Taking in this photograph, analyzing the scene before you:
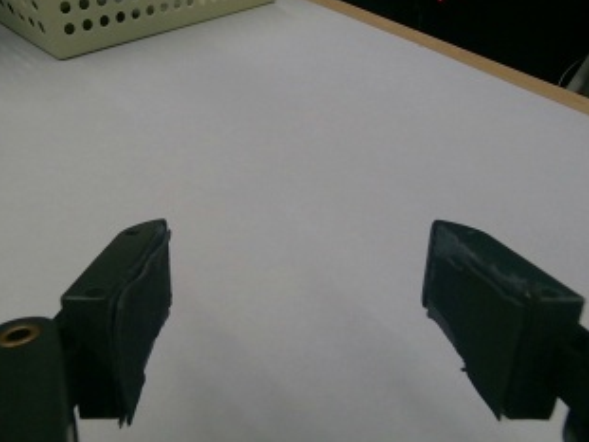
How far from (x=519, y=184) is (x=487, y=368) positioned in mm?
230

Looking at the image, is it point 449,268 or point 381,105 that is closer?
point 449,268

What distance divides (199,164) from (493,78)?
29.9 cm

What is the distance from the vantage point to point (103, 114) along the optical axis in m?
0.264

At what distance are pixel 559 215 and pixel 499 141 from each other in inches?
3.01

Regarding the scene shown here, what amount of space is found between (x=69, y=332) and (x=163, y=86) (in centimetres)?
27.2

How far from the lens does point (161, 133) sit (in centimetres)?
25.9

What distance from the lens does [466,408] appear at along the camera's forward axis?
0.536 ft

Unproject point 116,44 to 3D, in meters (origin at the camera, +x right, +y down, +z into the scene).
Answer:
(-0.152, -0.150, 0.337)

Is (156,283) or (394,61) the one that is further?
(394,61)

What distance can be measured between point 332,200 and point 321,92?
0.127 m

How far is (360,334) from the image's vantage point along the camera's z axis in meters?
0.179

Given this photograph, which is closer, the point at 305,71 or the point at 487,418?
the point at 487,418

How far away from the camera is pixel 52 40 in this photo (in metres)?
0.294

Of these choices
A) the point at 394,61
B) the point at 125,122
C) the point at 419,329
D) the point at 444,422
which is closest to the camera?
the point at 444,422

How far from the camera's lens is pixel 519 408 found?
76 millimetres

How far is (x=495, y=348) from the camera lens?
78 millimetres

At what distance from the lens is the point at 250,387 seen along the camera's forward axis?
15.5 centimetres

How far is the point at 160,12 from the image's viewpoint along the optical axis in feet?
1.147

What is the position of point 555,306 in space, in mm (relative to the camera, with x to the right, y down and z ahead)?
(42, 14, 70)

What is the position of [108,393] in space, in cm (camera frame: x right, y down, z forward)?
(-3.1, 2.9, 6.7)

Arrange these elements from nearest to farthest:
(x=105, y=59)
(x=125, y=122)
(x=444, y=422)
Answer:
(x=444, y=422)
(x=125, y=122)
(x=105, y=59)

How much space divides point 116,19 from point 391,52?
0.826 ft
